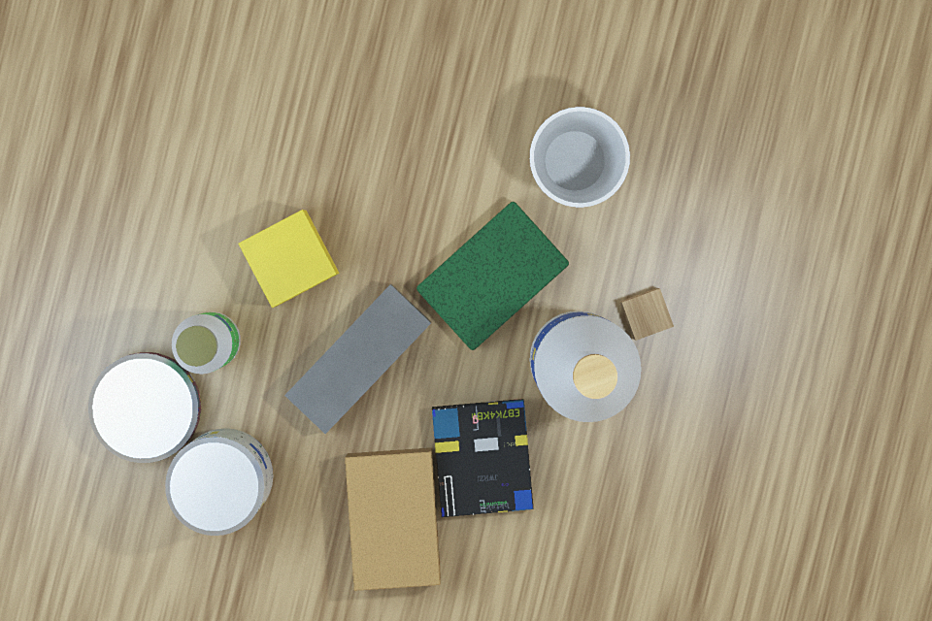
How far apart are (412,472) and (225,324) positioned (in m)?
0.184

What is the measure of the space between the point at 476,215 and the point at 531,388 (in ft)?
0.466

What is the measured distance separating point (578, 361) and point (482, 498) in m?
0.288

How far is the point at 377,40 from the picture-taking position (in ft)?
7.449

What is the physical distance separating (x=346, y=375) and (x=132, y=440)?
0.172 meters

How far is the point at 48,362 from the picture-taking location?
227.6cm

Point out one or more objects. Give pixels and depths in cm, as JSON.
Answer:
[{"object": "box", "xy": [482, 458], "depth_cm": 224.9}, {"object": "cup", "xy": [580, 156], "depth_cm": 226.9}]

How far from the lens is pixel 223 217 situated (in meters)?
2.274

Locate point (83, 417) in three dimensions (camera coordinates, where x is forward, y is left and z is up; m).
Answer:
(2.277, 0.300, -0.084)

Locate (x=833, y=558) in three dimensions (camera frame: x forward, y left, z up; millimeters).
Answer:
(2280, -288, -195)

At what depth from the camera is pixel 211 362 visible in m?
2.163

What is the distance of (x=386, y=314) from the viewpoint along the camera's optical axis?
2238 millimetres

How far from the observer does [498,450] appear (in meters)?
2.249

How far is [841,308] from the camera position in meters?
2.276

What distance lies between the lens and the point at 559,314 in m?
2.272
